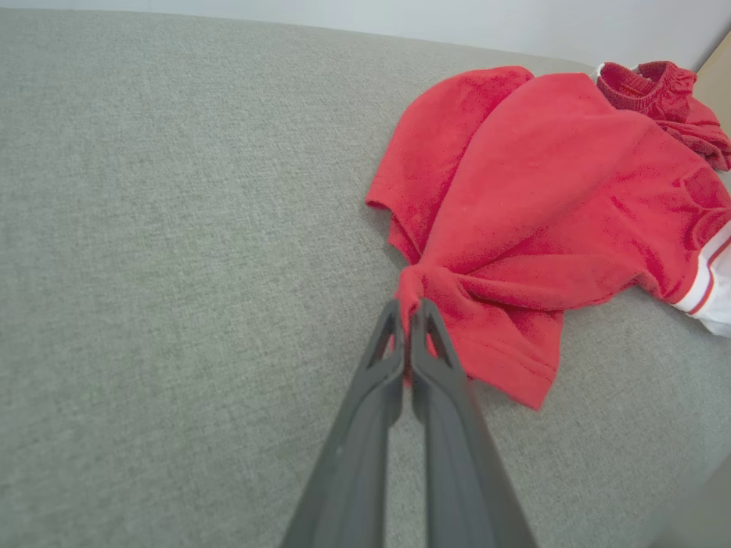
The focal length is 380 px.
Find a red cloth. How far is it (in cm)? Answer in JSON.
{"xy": [555, 204], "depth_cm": 20.6}
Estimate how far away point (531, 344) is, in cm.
17.6
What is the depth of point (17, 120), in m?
0.173
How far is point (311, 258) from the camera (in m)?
0.178
